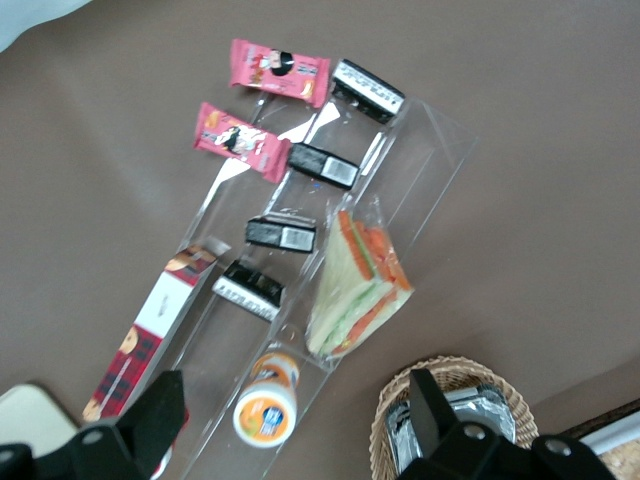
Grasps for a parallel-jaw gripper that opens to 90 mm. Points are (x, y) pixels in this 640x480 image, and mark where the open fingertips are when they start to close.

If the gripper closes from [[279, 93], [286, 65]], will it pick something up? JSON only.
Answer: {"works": false, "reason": "too_narrow"}

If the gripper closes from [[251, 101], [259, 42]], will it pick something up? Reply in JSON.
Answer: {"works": true}

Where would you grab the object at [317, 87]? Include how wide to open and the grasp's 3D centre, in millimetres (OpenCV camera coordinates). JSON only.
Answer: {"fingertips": [[273, 113], [291, 44]], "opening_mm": 88, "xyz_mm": [-53, -204, 485]}

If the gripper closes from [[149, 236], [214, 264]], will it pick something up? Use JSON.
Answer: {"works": false, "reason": "off_balance"}

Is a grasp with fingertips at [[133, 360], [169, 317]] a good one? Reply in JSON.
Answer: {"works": false, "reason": "too_narrow"}

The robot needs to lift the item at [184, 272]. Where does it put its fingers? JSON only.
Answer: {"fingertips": [[130, 325], [173, 350]]}

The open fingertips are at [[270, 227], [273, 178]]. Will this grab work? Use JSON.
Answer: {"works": false, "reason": "finger_hits_object"}

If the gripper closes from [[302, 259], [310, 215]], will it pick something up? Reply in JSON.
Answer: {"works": false, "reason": "blocked"}

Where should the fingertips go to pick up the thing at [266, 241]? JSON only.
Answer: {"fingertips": [[280, 255], [287, 211]]}

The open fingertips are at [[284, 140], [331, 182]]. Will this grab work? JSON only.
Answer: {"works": false, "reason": "finger_hits_object"}

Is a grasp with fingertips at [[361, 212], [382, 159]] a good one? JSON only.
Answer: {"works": false, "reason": "misses"}

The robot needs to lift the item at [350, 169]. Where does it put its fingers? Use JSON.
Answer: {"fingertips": [[315, 189], [333, 145]]}

